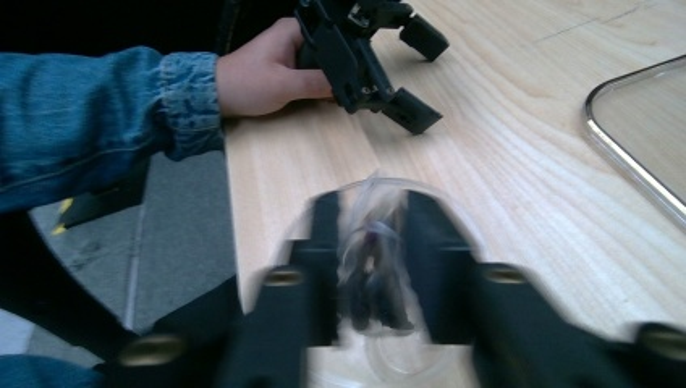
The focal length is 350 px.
1. Give the pixel coordinates of a denim sleeve.
x=97, y=122
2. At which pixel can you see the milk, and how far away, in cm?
I'd need a view that shows the milk, and this one doesn't.
